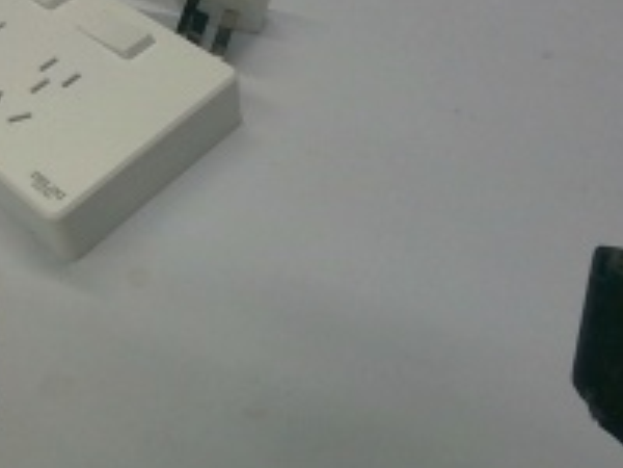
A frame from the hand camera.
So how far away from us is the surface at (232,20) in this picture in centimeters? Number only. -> 26.6
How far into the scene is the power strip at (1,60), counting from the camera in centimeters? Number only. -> 23.1
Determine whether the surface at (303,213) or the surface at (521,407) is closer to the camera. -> surface at (521,407)
